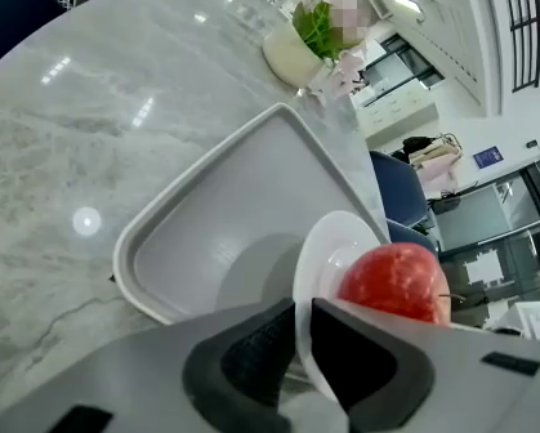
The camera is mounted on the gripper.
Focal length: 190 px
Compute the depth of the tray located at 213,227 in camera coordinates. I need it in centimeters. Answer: 14.1 centimeters
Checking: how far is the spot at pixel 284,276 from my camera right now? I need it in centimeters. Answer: 16.6 centimeters
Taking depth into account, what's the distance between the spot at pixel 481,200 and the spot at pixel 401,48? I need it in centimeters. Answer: 490.1 centimeters
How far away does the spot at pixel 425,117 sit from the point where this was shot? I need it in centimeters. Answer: 268.6 centimeters
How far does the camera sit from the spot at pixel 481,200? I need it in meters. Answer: 2.089 meters
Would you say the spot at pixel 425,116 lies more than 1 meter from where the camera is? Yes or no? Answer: yes
